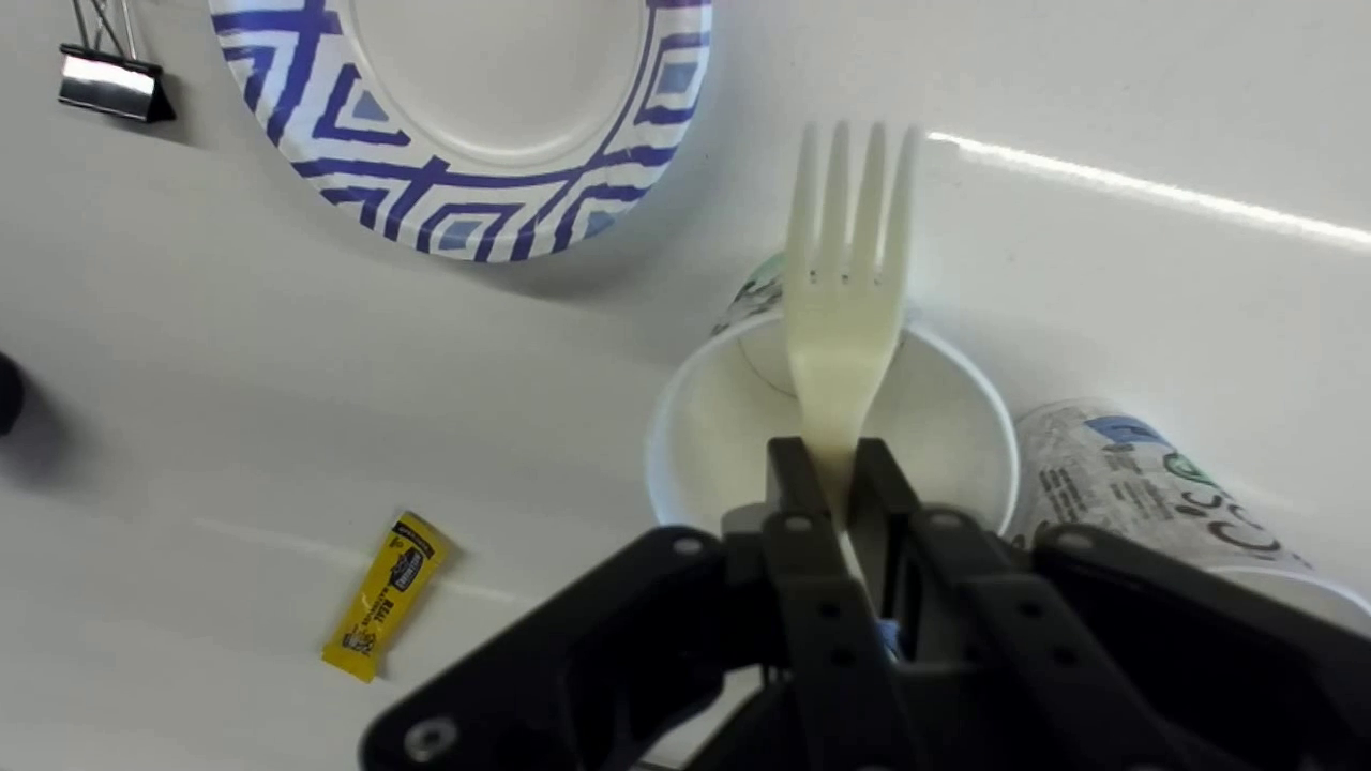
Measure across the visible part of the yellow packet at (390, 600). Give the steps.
True size ≈ 2.8 cm
Edge pixels: (361, 582), (411, 613)
Size in pixels = √((411 − 361)² + (613 − 582)²) = 59 px
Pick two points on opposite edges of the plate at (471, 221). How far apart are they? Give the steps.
True size ≈ 13.2 cm
Edge pixels: (265, 131), (688, 131)
Size in pixels = 688 − 265 = 423 px
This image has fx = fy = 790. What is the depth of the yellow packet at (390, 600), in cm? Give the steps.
Distance from the camera = focal length × true size / size in pixels = 790 × 2.8 / 59 = 37.5 cm
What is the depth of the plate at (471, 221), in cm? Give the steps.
Distance from the camera = focal length × true size / size in pixels = 790 × 13.2 / 423 = 24.7 cm
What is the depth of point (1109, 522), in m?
0.21
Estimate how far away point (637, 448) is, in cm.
32.3
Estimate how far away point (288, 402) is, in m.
0.34
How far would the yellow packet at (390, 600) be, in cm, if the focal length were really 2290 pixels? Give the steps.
Distance from the camera = focal length × true size / size in pixels = 2290 × 2.8 / 59 = 108.7 cm
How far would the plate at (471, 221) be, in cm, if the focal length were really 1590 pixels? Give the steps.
Distance from the camera = focal length × true size / size in pixels = 1590 × 13.2 / 423 = 49.6 cm
